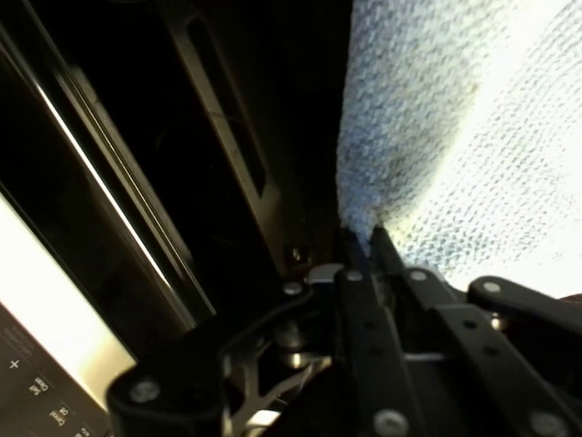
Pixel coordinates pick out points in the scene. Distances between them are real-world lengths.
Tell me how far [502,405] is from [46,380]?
1.130 feet

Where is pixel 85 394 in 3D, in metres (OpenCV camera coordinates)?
(-0.162, 0.139, 0.348)

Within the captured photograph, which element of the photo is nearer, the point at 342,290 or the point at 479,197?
the point at 342,290

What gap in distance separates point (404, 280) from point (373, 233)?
37mm

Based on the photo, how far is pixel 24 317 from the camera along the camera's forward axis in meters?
0.310

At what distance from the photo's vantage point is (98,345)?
1.160 feet

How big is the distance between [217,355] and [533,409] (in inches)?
2.32

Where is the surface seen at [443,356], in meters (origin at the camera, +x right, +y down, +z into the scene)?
(0.033, 0.030, 0.098)

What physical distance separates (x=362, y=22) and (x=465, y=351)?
0.353 feet

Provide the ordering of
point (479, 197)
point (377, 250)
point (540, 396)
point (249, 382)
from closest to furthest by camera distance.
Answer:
1. point (540, 396)
2. point (249, 382)
3. point (377, 250)
4. point (479, 197)

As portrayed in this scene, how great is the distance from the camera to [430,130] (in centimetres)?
16.1

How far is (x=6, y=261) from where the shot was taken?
299 millimetres

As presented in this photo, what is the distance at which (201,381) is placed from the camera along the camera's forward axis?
88 mm

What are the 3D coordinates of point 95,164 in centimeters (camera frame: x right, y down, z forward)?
(-16.9, -4.7, 38.2)

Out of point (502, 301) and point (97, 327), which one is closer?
point (502, 301)

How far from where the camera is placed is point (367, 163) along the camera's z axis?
6.36 inches

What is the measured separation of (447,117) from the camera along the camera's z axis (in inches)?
6.32

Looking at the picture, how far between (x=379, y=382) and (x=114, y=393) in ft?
0.160

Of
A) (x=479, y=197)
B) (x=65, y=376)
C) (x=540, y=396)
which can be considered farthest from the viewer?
(x=65, y=376)

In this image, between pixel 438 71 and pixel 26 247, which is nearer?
pixel 438 71

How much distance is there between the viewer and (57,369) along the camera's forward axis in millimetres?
330

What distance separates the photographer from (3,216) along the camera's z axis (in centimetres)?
29.6

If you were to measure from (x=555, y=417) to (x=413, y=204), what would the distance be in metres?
0.106
